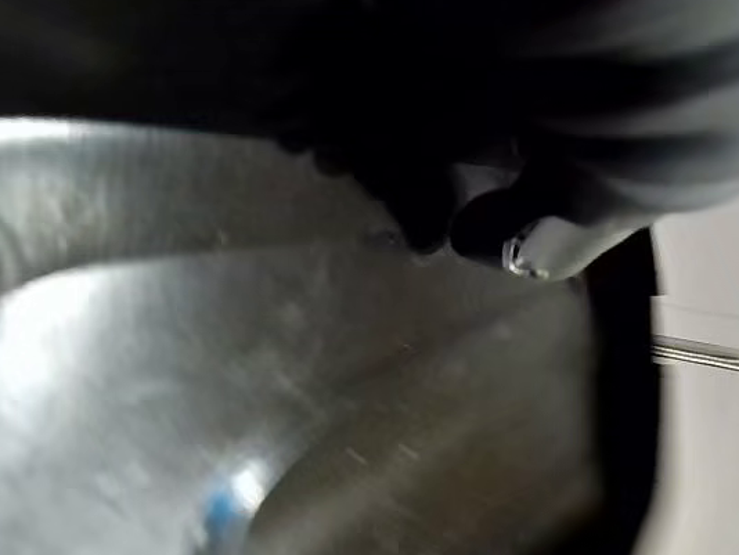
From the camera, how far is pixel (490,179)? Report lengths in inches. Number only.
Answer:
3.5
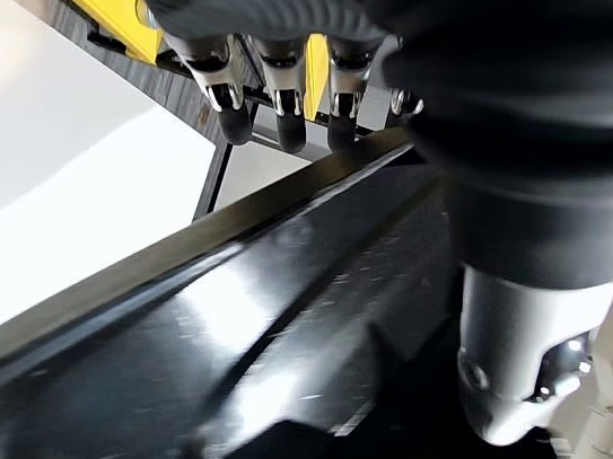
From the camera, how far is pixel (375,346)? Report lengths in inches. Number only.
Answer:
5.7
